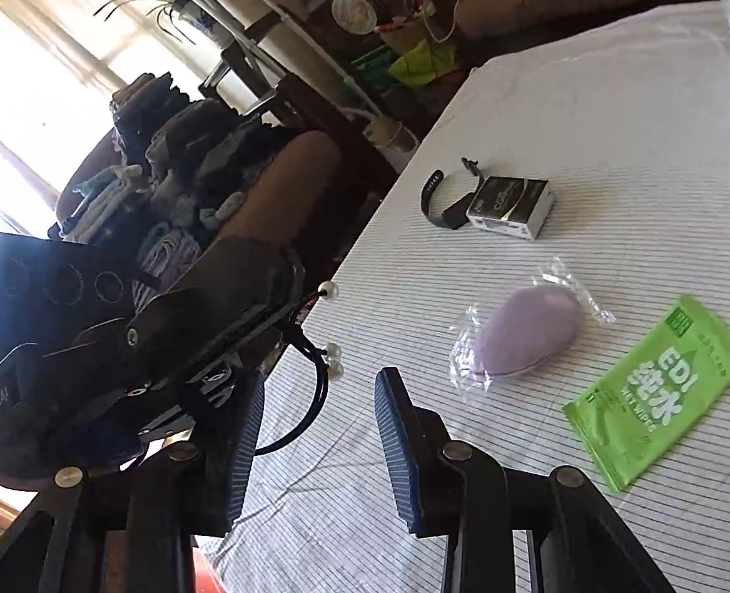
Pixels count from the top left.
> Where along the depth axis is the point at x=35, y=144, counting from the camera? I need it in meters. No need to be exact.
Roughly 1.03 m from the viewpoint.
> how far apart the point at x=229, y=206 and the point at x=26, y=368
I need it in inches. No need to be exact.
About 36 in.
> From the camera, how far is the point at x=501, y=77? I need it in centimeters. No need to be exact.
The depth is 52 cm.
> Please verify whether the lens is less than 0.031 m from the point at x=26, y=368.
Nope.
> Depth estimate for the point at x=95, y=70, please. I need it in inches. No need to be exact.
The depth is 43 in.
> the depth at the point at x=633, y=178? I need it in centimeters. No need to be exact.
It's roughly 27 cm from the lens.
